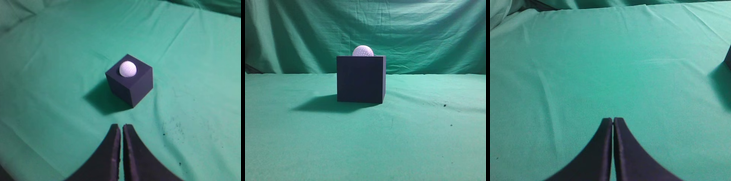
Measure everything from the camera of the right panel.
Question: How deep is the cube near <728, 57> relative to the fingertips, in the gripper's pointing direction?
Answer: 26.5cm.

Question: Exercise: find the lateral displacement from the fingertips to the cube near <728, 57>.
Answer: Right: 22.9cm.

